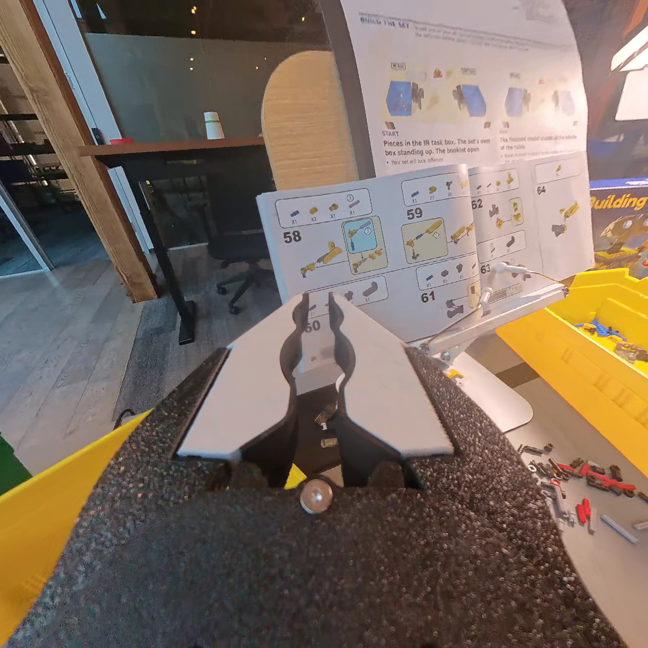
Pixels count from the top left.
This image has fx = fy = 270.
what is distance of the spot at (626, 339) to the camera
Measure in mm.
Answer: Around 449 millimetres.
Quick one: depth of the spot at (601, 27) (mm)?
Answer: Around 389 millimetres.
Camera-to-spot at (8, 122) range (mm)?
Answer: Around 2864 millimetres.
